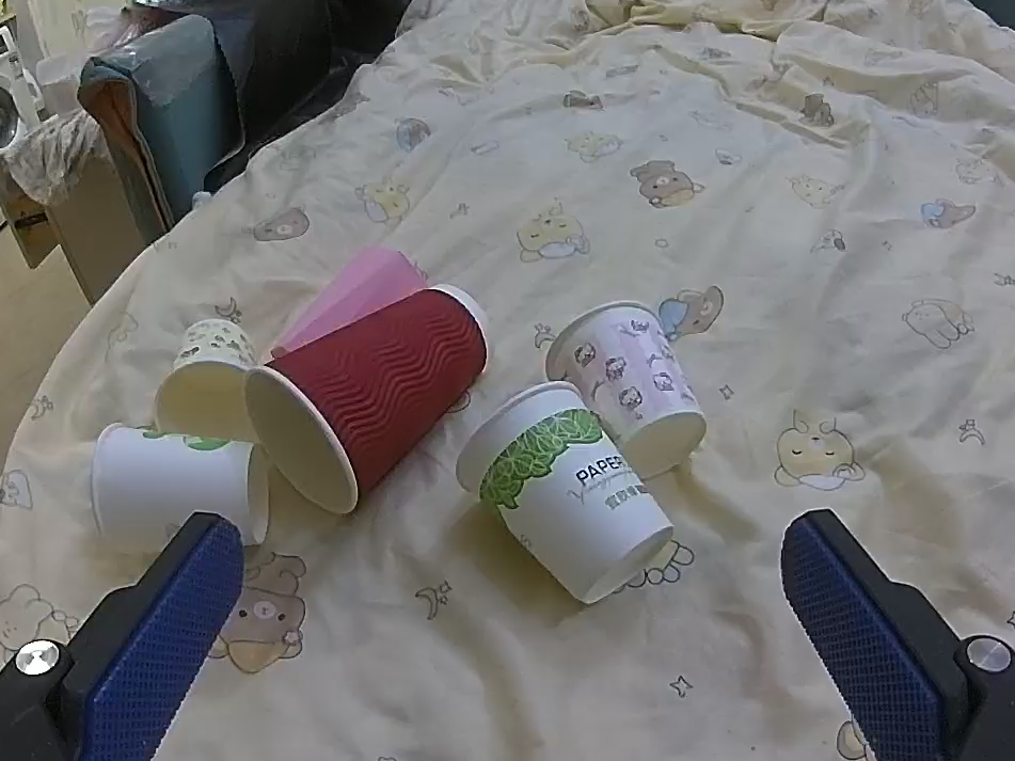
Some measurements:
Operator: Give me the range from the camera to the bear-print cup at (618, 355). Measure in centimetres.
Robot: 32.1 centimetres
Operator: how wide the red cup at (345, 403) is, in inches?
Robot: 2.8 inches
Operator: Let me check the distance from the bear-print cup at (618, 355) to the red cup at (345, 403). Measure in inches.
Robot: 5.2 inches
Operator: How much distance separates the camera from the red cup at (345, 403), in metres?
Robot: 0.295 metres
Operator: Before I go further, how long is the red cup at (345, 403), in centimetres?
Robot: 14.0 centimetres
